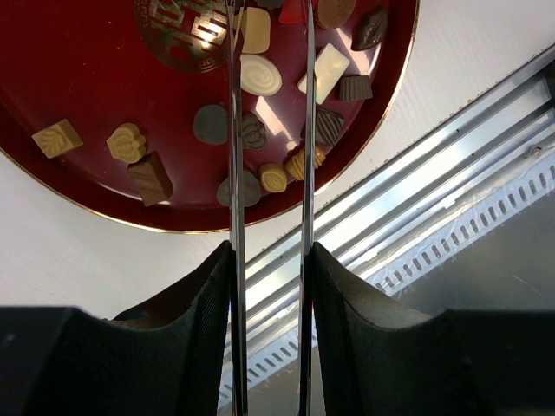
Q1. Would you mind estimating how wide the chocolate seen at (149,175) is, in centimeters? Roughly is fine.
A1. 2 cm

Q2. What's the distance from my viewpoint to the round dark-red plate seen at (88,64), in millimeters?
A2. 227 mm

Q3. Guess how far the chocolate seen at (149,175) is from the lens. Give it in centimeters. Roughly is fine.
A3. 25 cm

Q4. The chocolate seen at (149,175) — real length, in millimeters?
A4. 34 mm

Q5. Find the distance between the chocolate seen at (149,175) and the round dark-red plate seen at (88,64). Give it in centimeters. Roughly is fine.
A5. 8 cm

